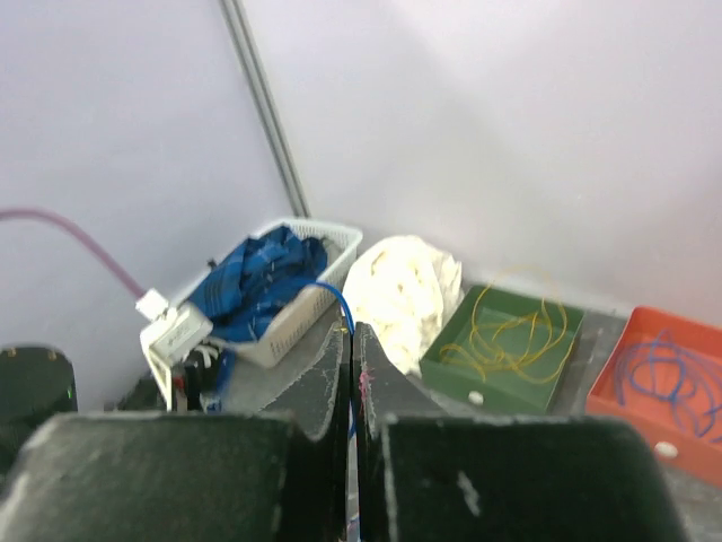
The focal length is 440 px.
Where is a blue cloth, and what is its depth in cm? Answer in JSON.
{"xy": [246, 288], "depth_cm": 70.9}
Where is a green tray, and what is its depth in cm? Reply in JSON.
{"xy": [508, 394], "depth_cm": 57.8}
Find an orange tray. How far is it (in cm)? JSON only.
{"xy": [680, 451], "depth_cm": 50.1}
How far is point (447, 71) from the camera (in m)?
0.659
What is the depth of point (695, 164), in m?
0.549
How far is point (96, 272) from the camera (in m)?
0.732
